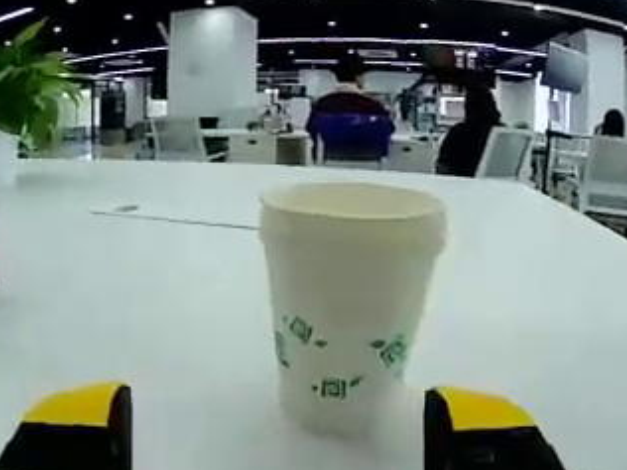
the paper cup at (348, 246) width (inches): 2.2
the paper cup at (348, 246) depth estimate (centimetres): 13.1
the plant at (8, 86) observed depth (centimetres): 64.4
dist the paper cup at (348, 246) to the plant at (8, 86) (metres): 0.752
